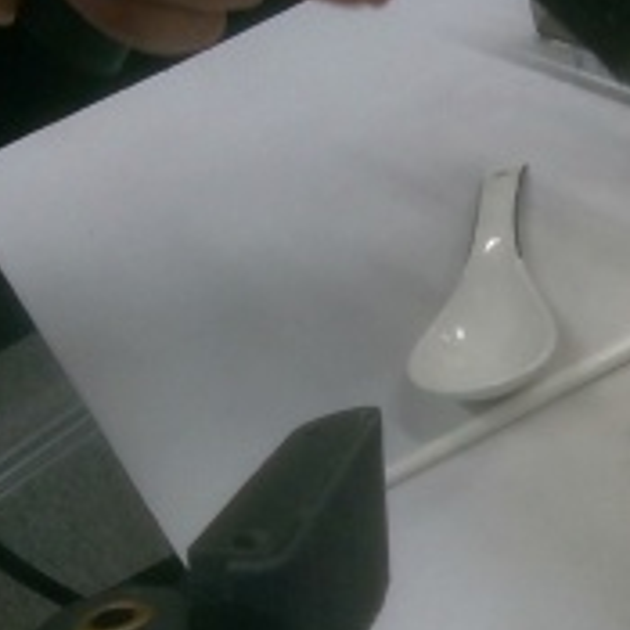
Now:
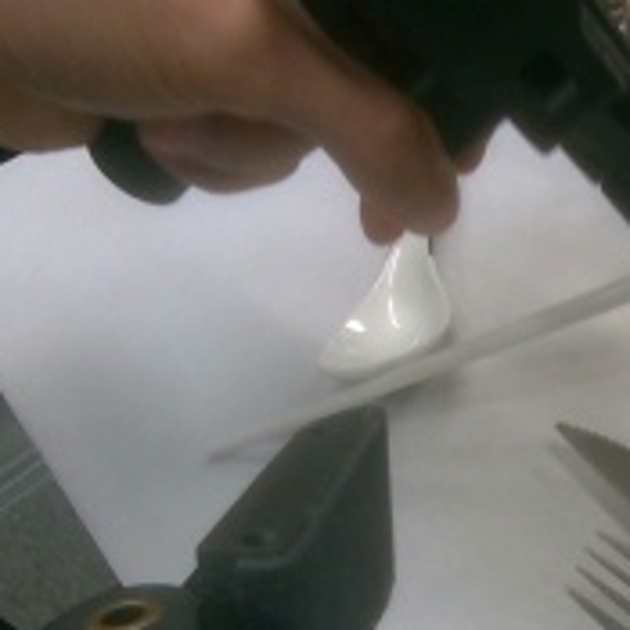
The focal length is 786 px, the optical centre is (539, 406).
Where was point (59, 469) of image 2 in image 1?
[118, 441]
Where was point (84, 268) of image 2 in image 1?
[140, 232]
